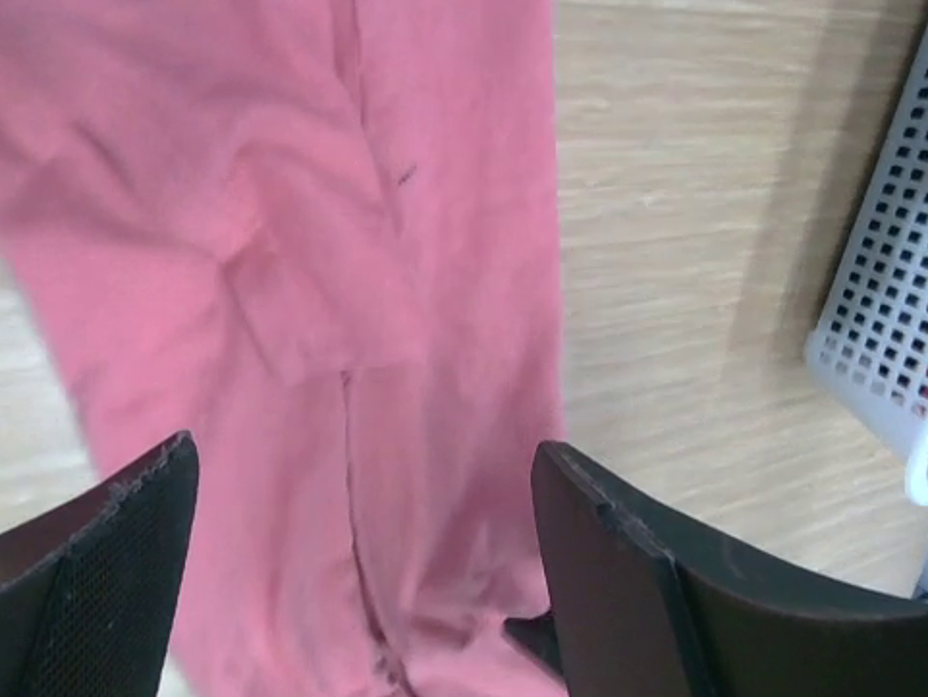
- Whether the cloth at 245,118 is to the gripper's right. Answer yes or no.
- No.
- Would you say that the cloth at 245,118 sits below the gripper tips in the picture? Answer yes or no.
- No.
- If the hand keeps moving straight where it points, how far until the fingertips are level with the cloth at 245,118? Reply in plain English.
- The remaining forward travel before the fingers are even with the cloth at 245,118 is 14.2 cm.
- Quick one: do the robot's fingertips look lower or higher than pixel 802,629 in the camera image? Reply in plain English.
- The robot's fingertips are higher in the camera image.
